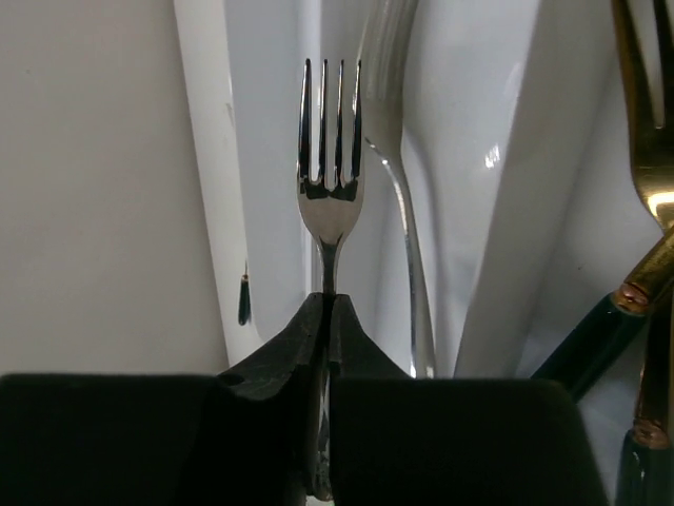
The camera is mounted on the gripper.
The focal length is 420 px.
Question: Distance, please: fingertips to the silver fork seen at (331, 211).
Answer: 1.3 inches from the fingertips.

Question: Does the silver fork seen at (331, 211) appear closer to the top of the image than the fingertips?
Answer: Yes.

